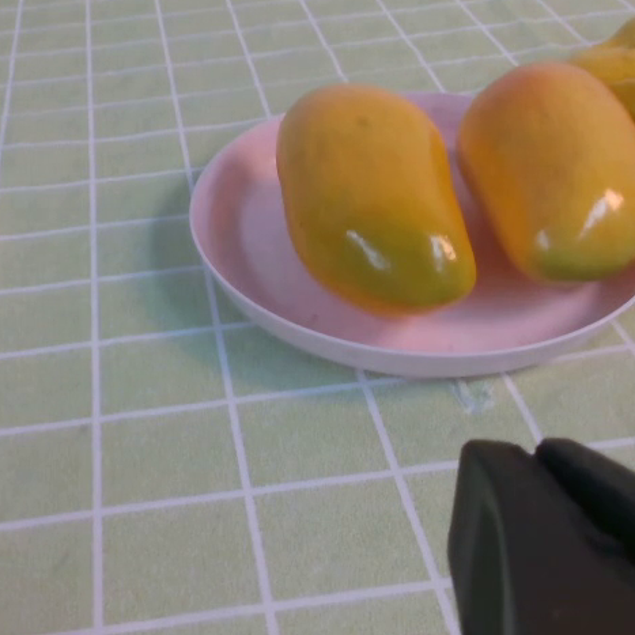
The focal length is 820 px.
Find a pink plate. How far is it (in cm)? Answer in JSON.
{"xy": [514, 322], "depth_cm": 30.9}
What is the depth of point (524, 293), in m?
0.32
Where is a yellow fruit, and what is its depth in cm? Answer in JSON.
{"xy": [375, 222], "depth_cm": 28.1}
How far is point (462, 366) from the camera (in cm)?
28.3
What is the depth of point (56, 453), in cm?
28.5
